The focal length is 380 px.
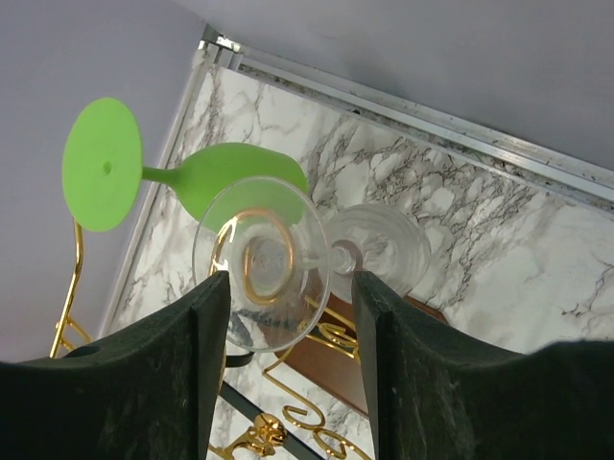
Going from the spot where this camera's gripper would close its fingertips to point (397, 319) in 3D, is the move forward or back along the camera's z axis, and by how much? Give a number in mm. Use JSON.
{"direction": "back", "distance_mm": 56}

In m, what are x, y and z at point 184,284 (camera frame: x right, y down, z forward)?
(-0.177, 0.075, 0.538)

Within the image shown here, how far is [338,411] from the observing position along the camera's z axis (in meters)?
0.42

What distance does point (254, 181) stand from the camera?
153mm

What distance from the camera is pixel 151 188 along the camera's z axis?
56.8 centimetres

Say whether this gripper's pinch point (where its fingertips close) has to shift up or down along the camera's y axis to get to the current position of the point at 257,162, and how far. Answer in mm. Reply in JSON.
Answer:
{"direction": "up", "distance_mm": 72}

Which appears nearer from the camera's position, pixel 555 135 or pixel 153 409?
pixel 153 409

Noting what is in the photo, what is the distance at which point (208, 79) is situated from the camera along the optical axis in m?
0.52

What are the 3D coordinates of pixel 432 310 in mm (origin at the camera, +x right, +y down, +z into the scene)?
(121, 78, 370)

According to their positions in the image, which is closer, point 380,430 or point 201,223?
point 380,430

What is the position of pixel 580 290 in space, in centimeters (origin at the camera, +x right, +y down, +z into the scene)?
(23.2, 5.0, 31.8)

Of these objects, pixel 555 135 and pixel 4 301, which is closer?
pixel 555 135

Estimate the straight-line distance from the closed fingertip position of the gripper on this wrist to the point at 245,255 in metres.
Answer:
0.02

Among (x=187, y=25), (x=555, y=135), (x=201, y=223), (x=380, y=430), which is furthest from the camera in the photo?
(x=187, y=25)

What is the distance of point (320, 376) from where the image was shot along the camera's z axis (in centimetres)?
41.5

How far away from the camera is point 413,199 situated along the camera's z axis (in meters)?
0.39

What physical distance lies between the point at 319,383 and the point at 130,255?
0.36m

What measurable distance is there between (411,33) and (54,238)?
1.626ft

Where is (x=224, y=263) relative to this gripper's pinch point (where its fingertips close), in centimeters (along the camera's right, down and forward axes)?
(-2.9, -0.5, 1.4)

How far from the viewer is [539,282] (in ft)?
1.09

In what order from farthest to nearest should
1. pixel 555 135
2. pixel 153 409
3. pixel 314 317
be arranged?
pixel 555 135, pixel 314 317, pixel 153 409

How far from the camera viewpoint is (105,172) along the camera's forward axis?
0.21 meters

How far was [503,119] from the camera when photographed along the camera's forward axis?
13.64 inches

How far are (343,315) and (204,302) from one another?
30.3cm

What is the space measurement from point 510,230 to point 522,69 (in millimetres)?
153

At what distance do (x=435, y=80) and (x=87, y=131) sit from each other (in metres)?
0.28

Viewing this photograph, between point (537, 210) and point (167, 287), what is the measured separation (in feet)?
1.56
